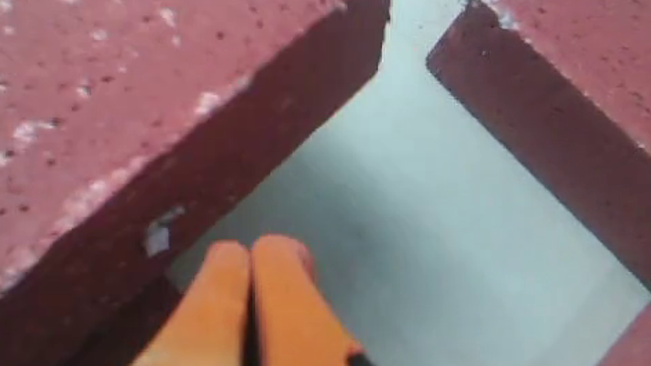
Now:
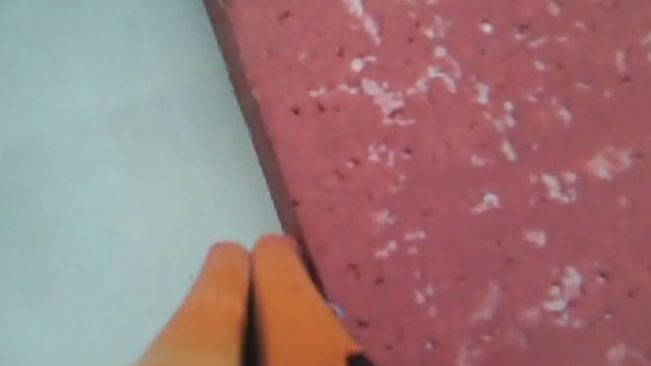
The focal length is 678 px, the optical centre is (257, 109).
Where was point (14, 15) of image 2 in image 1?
out of view
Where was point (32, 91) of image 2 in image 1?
out of view
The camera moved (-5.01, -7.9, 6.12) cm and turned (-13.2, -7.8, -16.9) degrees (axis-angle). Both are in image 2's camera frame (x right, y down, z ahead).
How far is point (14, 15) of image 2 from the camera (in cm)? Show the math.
In image 1: out of view, so can't triangulate
Estimated depth ~ 16.1 cm
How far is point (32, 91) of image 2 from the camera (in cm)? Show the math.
In image 1: out of view, so can't triangulate
Estimated depth ~ 15.9 cm
